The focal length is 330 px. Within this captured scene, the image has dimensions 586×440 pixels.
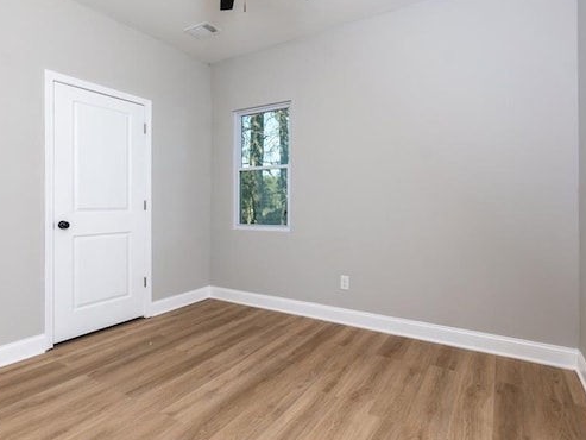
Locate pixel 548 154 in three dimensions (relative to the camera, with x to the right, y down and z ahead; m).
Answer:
(1.80, -0.47, 2.21)

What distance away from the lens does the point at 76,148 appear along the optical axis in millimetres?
2807

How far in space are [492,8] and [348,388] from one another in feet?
9.51

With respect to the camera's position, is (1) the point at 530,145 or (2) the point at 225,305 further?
(2) the point at 225,305

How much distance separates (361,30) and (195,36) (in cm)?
166

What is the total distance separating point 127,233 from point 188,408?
193cm

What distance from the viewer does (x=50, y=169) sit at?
2.65 m

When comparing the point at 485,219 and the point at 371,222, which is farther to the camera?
the point at 371,222

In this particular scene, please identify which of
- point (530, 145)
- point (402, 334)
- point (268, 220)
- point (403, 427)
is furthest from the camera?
point (268, 220)

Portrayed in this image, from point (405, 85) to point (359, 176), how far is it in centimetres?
87

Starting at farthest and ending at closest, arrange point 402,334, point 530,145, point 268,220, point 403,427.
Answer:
1. point 268,220
2. point 402,334
3. point 530,145
4. point 403,427

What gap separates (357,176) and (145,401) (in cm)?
229

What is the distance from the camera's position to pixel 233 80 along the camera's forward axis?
3778 mm

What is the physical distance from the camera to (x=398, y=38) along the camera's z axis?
9.02 ft

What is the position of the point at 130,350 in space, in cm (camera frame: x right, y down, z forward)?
(-126, 101, 264)

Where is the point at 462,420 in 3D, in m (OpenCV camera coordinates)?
(0.89, 1.04, 1.71)

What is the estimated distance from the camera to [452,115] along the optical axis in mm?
2533

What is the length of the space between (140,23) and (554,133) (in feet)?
11.8

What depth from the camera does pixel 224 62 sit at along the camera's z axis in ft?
12.6

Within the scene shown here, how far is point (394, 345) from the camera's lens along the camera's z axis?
2.62 meters

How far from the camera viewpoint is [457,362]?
2.33 metres

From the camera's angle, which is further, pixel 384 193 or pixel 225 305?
pixel 225 305

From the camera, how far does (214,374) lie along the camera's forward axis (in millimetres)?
2237
